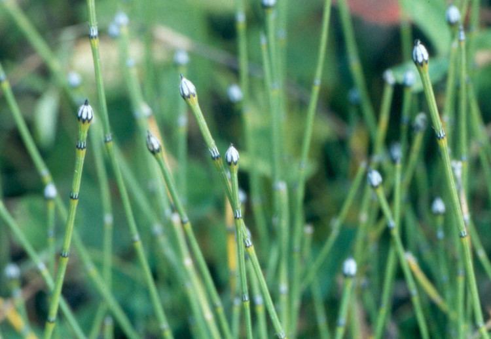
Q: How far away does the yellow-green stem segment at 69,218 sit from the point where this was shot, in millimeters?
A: approximately 266mm
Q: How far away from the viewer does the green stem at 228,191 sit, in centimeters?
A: approximately 26.0cm
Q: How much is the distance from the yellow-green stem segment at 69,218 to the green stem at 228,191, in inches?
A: approximately 1.7in
